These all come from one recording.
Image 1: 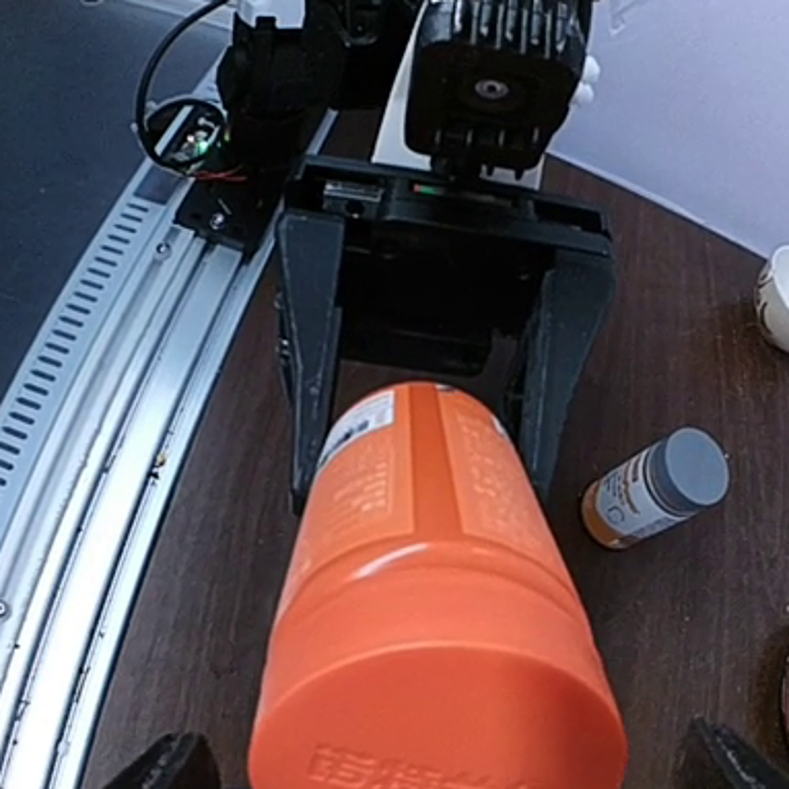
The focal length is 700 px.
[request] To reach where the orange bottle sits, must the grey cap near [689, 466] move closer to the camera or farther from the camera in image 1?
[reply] closer
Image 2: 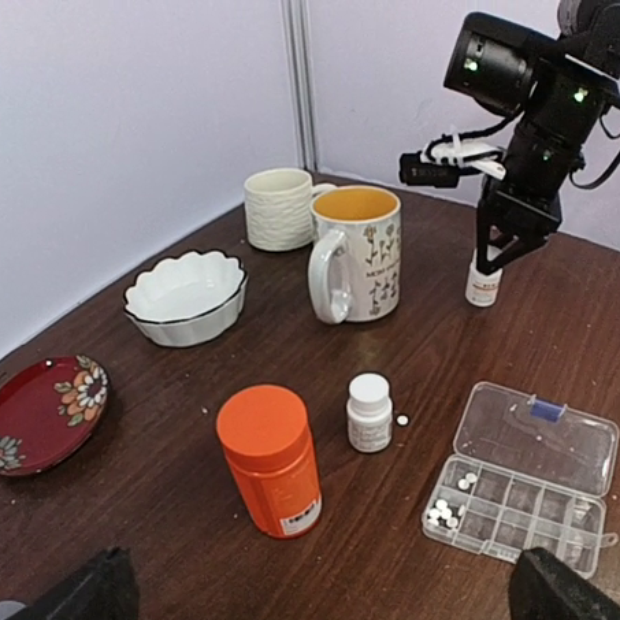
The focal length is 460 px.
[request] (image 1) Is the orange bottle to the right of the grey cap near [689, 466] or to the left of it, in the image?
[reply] left
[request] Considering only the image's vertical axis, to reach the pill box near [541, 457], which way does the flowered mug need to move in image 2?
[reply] down
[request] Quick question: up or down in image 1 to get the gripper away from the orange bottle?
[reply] down
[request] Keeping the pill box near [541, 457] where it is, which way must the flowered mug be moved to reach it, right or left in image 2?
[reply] right
